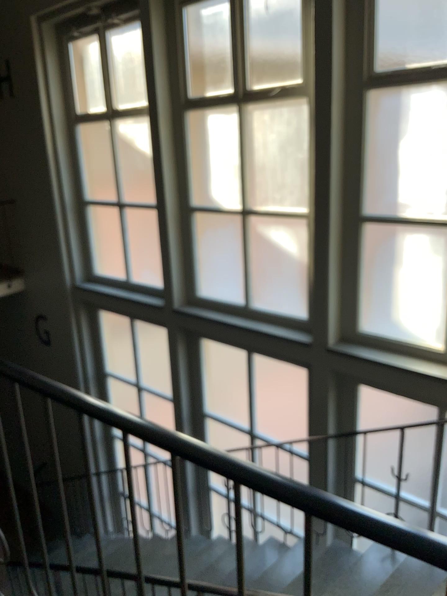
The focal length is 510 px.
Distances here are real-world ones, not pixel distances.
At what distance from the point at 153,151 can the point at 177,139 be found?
0.75ft

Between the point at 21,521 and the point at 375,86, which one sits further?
the point at 375,86

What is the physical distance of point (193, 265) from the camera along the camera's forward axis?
4730mm

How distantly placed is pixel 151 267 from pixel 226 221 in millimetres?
913

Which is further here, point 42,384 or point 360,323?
point 360,323

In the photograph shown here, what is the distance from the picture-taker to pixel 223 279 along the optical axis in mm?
4562

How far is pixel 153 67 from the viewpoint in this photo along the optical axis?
4.25 meters

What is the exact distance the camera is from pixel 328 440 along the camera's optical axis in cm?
383

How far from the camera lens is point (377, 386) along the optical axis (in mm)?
3479

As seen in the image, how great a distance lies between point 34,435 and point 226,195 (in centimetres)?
329

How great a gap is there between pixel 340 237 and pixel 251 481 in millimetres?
2891

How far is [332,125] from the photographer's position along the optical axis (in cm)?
331

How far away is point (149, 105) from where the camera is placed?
4340mm

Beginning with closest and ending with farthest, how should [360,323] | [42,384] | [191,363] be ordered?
[42,384], [360,323], [191,363]

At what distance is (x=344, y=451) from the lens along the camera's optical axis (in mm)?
3863

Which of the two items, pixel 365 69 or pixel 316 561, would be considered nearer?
pixel 365 69

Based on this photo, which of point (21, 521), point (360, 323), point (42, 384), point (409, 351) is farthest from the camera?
point (360, 323)

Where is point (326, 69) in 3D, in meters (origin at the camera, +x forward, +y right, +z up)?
(3.22, 0.64, 1.44)

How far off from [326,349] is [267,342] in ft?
1.80

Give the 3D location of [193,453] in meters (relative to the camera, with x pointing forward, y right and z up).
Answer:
(0.90, -0.06, -0.28)

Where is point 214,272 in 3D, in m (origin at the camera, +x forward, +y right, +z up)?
(4.64, -0.09, 0.22)

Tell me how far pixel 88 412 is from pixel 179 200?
357 centimetres

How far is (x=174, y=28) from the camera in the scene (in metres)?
4.19
